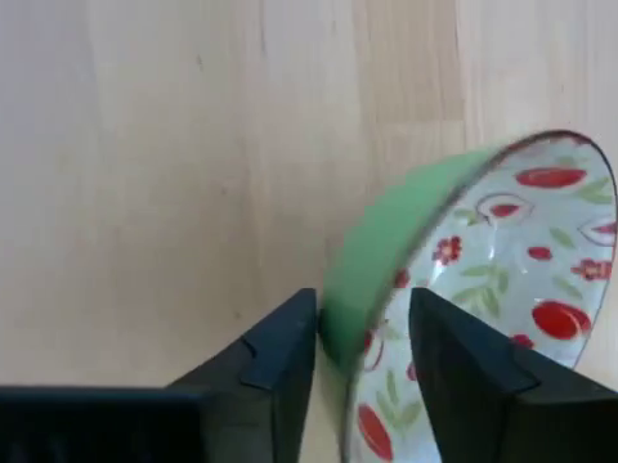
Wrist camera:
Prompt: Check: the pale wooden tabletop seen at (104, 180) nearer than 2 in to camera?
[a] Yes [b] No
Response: [b] No

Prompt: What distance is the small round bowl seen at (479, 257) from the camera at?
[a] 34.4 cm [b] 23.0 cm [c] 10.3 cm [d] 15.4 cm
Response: [d] 15.4 cm

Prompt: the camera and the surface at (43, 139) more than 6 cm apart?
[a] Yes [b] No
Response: [a] Yes

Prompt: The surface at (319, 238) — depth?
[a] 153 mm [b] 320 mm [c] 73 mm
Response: [a] 153 mm

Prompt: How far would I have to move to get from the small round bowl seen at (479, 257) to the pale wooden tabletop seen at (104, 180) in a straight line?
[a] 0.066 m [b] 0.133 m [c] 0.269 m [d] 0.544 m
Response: [b] 0.133 m

